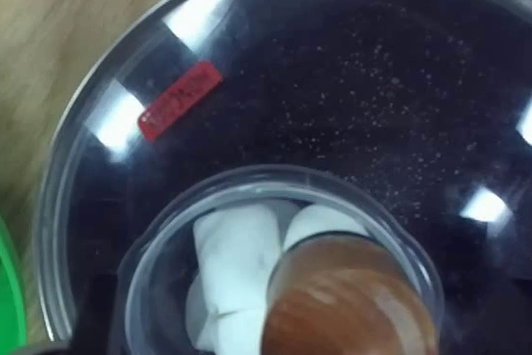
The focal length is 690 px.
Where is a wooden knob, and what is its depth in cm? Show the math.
Pixel: (348, 351)
Endpoints: (266, 319), (437, 341)
Span in the image = sqrt((437 - 266)**2 + (341 - 319)**2) = 172 px
Actual span ~ 3.1 cm
Depth = focal length * actual span / span in the image = 690 * 3.1 / 172 = 12.4 cm
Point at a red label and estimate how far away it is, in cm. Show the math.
Pixel: (198, 83)
Endpoints: (141, 131), (215, 67)
Span in the image = sqrt((215 - 141)**2 + (131 - 67)**2) = 98 px
Actual span ~ 2.5 cm
Depth = focal length * actual span / span in the image = 690 * 2.5 / 98 = 17.6 cm
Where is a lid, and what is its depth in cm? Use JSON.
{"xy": [374, 61], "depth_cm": 16.2}
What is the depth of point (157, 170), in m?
0.182
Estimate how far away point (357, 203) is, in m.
0.175
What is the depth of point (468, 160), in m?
0.166
